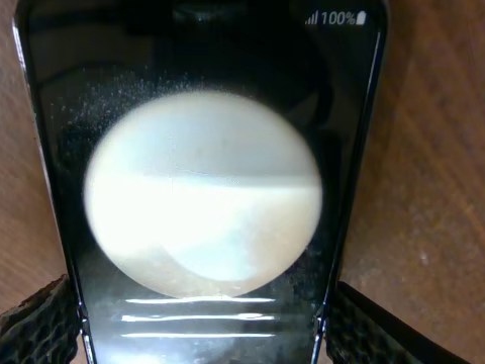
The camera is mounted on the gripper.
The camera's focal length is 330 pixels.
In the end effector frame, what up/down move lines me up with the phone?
0.067 m up.
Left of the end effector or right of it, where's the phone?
Left.
